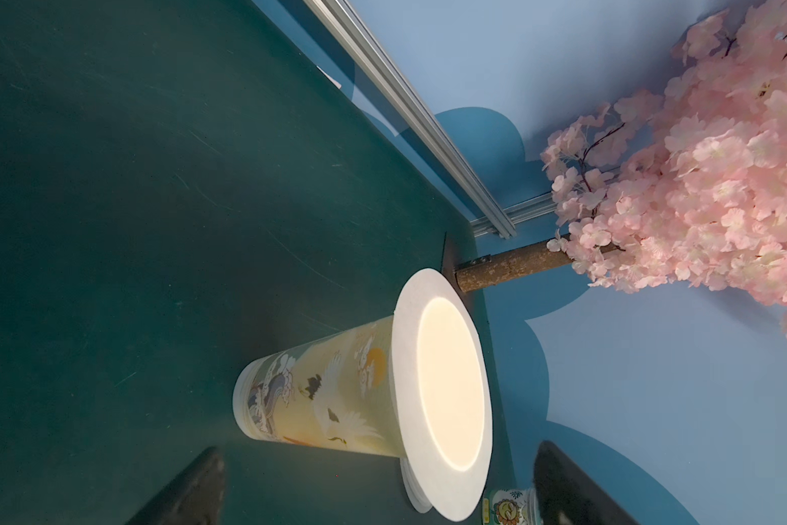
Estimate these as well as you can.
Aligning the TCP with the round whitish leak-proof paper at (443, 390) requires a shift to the right.
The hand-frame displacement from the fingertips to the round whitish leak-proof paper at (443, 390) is 3.2 cm right, 5.1 cm down and 6.4 cm forward.
